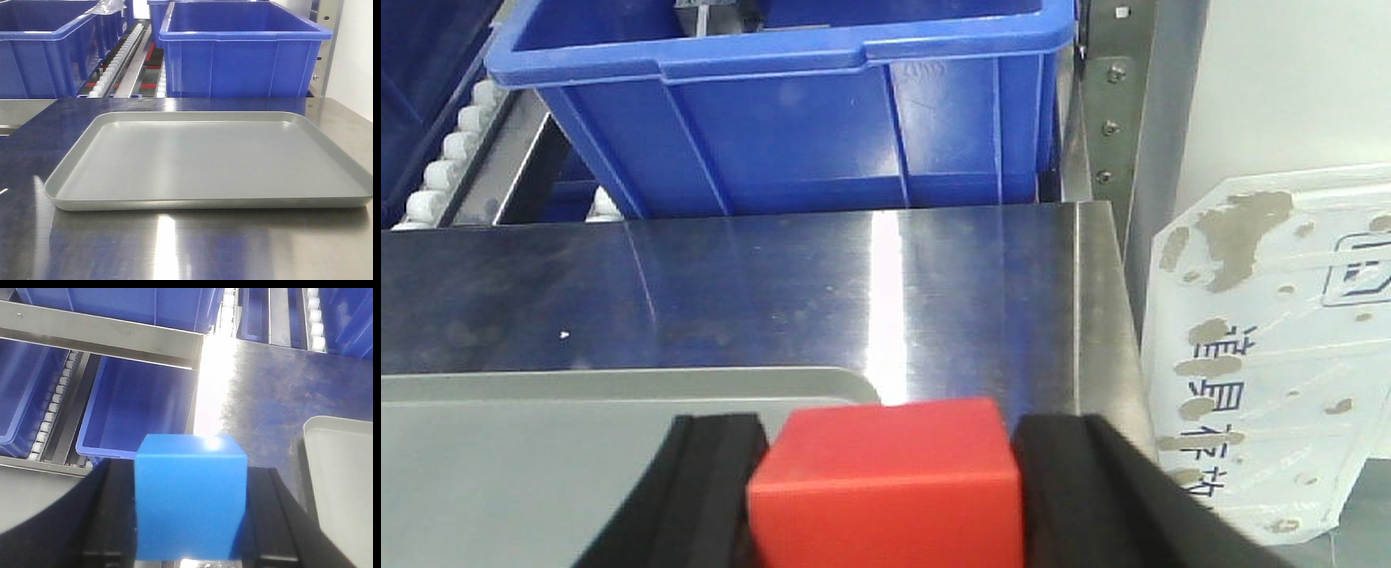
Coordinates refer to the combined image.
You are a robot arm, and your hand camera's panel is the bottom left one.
- camera range to the shelf rail @ column 93, row 333: 54.6 centimetres
- depth of the blue block @ column 190, row 496: 9.4 centimetres
- pixel column 83, row 517 observed depth: 7.9 centimetres
- pixel column 103, row 292 vs pixel column 295, row 446 farther: pixel column 103, row 292
- farther from camera (pixel column 192, row 424 vs pixel column 173, row 492): pixel column 192, row 424
- depth order pixel column 339, row 298 vs pixel column 48, row 517 - farther: pixel column 339, row 298
